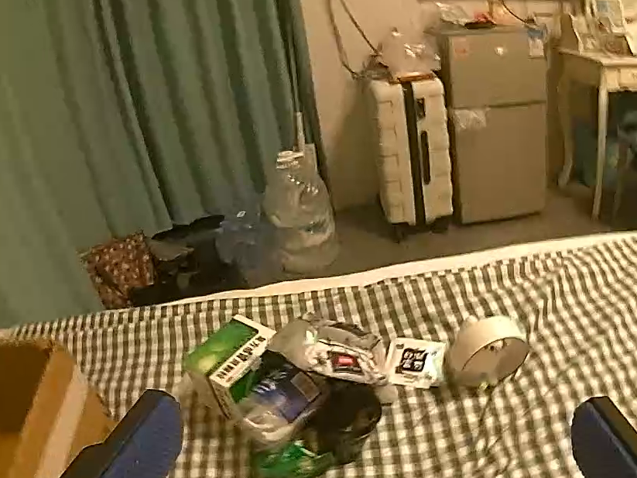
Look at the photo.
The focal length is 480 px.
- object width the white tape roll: 0.086 m
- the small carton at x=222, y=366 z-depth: 0.457 m
